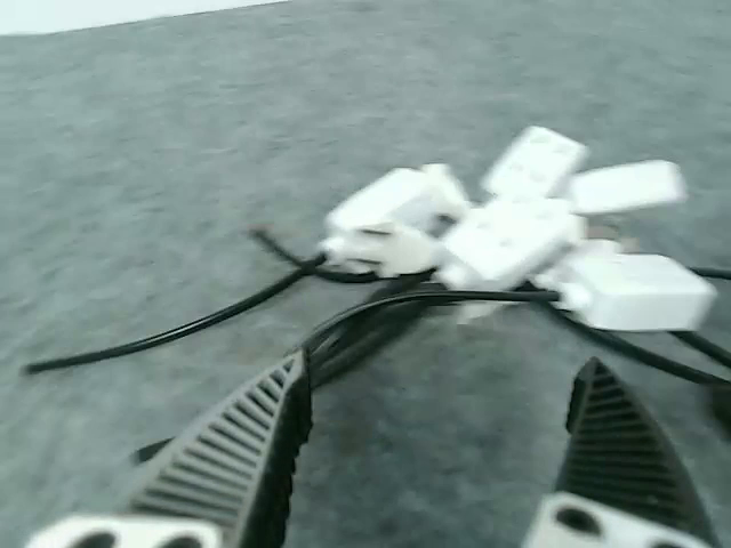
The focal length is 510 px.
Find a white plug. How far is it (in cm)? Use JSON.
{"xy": [539, 160], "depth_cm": 21.1}
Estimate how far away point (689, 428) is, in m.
0.169
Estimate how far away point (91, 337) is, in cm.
19.5
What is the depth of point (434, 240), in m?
0.195
